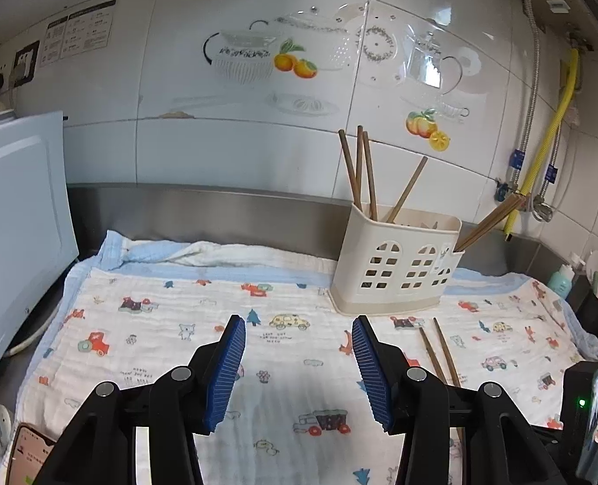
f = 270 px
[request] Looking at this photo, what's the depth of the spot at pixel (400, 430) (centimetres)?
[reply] I'd say 6.0 centimetres.
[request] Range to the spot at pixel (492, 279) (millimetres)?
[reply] Depth: 527 millimetres.
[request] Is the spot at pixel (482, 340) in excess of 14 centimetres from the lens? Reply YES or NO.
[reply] YES
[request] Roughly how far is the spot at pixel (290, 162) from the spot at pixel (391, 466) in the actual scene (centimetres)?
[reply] 41.4 centimetres or so.
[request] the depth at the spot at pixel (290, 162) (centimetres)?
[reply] 40.5 centimetres, roughly.
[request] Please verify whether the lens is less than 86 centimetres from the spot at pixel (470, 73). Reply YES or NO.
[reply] YES
